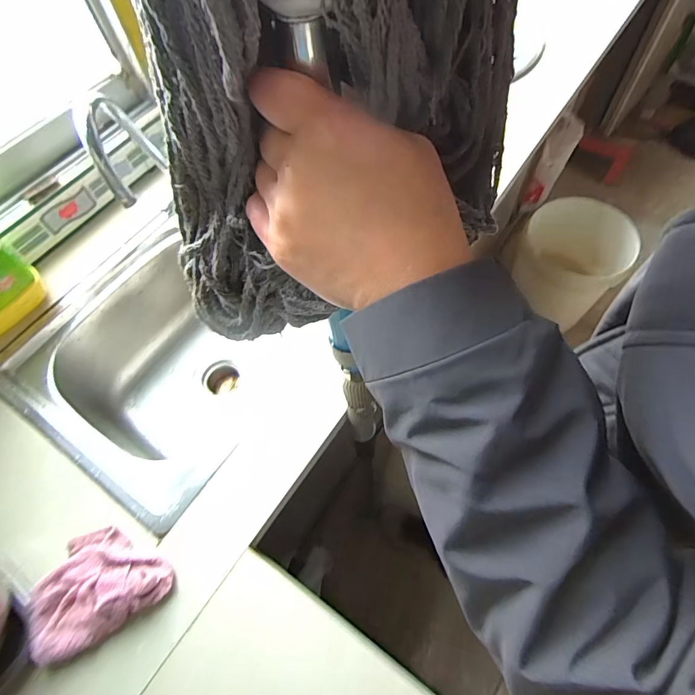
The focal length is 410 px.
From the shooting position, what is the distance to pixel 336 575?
1001 millimetres

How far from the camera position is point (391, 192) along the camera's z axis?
173mm

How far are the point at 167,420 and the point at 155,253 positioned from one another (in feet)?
0.984

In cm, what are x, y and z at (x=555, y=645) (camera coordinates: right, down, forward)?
(8.4, 12.1, 16.7)

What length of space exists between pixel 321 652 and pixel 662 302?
1.934ft

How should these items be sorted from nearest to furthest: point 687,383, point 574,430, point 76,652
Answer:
1. point 687,383
2. point 574,430
3. point 76,652

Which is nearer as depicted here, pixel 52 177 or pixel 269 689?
pixel 269 689

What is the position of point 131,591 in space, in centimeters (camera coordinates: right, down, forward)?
(-23.0, 26.0, 43.9)

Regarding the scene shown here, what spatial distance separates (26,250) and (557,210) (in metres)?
1.278

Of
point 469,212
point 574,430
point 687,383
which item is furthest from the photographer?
point 469,212

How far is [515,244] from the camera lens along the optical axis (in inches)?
61.55

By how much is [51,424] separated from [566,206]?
1.349 metres

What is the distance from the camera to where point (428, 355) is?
0.580 feet

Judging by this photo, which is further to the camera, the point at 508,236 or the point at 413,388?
the point at 508,236

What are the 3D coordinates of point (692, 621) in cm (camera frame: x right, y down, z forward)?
(14.5, 11.5, 17.3)

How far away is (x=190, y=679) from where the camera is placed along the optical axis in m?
0.460

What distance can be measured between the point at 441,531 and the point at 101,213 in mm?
793

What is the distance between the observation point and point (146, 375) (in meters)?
0.800

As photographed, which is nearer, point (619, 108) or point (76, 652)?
point (76, 652)

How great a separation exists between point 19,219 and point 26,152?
0.120 metres

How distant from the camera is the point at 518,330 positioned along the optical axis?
0.178 m

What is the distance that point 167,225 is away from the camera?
0.713 meters

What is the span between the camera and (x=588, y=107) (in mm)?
1884
